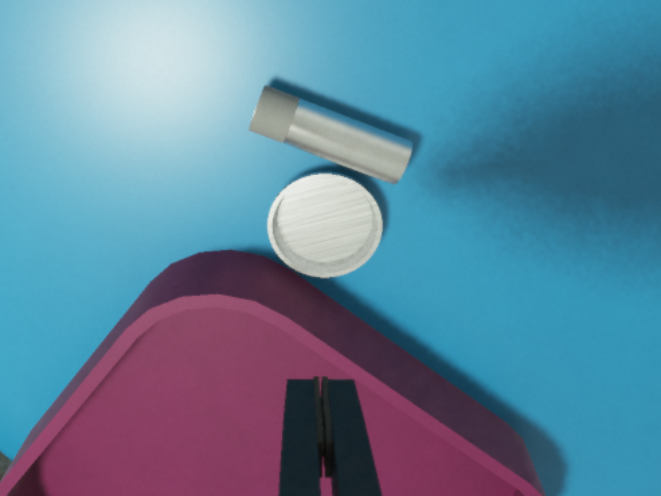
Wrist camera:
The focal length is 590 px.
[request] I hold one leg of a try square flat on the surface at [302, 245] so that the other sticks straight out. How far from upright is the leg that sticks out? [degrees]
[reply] 0 deg
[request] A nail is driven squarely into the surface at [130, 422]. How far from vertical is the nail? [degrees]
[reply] 0 deg
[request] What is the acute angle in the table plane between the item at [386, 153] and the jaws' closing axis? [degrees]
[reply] 20 deg
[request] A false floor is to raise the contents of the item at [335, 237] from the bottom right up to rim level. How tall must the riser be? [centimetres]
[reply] 0.8cm
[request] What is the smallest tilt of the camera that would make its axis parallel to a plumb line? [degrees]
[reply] 28 deg
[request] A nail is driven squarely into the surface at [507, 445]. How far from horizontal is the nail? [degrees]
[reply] 0 deg
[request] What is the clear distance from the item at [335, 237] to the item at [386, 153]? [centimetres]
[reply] 0.5cm
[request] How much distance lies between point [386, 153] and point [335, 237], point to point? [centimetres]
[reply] 5.6cm
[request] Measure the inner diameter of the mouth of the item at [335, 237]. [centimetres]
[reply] 5.0cm
